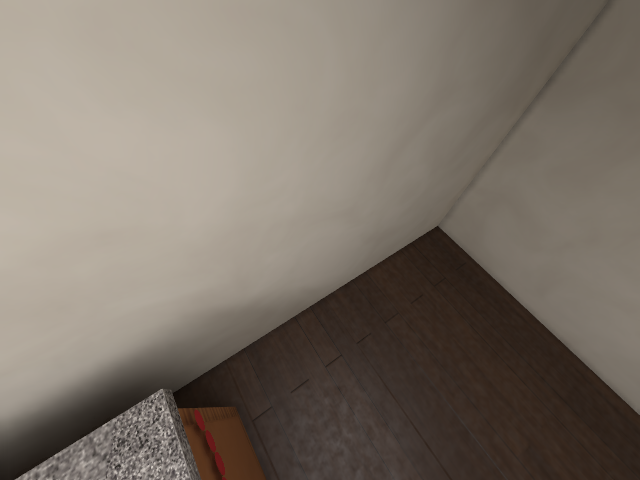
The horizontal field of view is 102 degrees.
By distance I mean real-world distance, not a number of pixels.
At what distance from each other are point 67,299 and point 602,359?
2.731m

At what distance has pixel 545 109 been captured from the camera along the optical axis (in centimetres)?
136.9

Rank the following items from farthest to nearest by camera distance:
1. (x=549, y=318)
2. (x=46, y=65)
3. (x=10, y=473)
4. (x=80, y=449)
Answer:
1. (x=549, y=318)
2. (x=10, y=473)
3. (x=80, y=449)
4. (x=46, y=65)

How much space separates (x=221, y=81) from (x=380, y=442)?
186.1 cm

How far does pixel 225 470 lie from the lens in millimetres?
906

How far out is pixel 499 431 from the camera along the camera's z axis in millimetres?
1570

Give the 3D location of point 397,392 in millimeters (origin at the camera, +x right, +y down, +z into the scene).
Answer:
(488, 961, 1648)

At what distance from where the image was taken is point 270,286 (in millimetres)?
1231

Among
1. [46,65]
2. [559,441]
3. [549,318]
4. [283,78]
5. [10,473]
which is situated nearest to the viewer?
[46,65]

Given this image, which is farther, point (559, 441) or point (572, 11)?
point (559, 441)

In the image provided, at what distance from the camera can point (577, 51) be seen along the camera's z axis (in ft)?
3.882

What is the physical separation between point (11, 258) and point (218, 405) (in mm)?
1444

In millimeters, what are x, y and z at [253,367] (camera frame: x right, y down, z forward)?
(-426, 817, 1675)

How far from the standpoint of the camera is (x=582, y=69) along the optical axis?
119.5 cm

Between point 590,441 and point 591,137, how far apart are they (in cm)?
176.1

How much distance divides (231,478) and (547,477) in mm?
1752

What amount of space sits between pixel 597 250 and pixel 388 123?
153.6 centimetres

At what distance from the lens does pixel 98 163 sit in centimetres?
43.9

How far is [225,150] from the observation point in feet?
1.833

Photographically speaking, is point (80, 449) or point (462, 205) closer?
point (80, 449)

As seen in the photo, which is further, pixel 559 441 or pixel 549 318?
pixel 549 318

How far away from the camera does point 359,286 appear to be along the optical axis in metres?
2.014

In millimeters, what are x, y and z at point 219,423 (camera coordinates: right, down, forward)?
(-421, 769, 1095)
